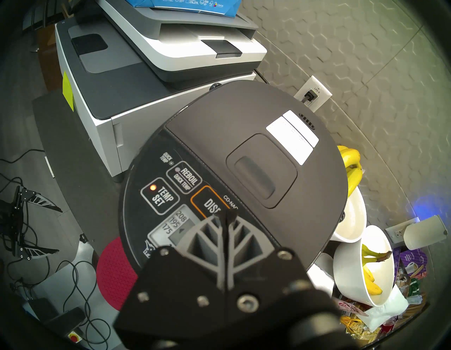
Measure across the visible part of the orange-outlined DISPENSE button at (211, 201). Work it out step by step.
True span ≈ 1.8 cm
Edge pixels: (199, 212), (218, 195)
Span in the image = √((218 - 199)² + (212 - 195)²) = 25 px
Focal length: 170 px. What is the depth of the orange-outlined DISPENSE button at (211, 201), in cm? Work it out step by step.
Distance from the camera = focal length × true span / span in the image = 170 × 1.8 / 25 = 12.2 cm
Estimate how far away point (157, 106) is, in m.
0.282
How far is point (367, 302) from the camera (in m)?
0.306
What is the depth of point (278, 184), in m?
0.147
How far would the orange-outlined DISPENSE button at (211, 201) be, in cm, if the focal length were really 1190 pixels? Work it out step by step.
Distance from the camera = focal length × true span / span in the image = 1190 × 1.8 / 25 = 85.7 cm
